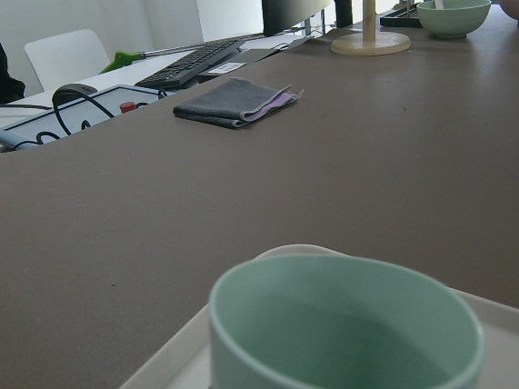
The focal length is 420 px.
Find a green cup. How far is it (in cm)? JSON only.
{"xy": [302, 321], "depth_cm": 15.9}
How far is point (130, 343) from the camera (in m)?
0.23
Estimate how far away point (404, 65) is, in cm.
66.9
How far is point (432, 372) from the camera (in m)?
0.14
